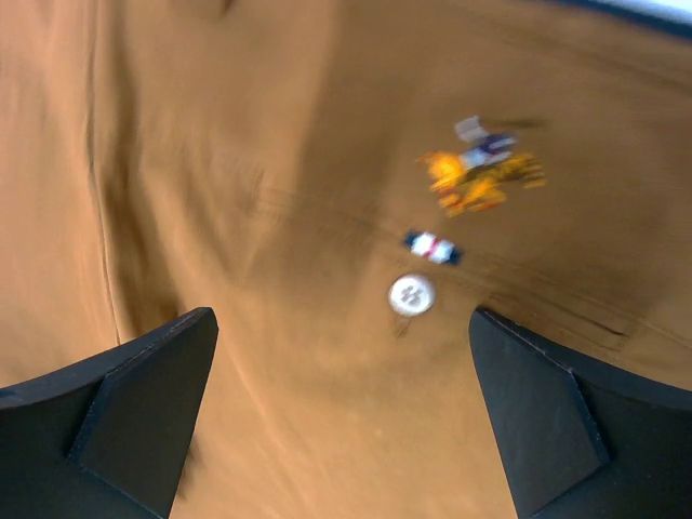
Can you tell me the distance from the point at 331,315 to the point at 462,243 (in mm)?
65

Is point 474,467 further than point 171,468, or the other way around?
point 474,467

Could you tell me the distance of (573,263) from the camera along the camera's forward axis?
132mm

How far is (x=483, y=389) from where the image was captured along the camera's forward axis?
13.6 cm

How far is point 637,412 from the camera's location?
0.064m

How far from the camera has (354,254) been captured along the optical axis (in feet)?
0.533

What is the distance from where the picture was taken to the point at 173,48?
0.154 m

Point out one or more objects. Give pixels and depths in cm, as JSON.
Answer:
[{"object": "button", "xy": [411, 294], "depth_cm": 16.0}]

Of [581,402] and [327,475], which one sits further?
[327,475]

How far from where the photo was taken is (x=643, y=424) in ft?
0.205

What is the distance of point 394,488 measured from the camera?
0.701 ft

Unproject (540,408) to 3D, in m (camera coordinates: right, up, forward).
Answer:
(0.045, -0.034, 0.096)

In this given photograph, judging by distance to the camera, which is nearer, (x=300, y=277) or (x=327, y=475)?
(x=300, y=277)

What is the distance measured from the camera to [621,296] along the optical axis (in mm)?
131

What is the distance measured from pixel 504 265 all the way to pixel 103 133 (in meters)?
0.172

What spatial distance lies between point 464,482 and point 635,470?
14.8 cm

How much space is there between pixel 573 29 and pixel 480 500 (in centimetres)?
19.1

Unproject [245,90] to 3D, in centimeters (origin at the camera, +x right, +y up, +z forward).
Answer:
(-3.4, 5.9, 15.0)
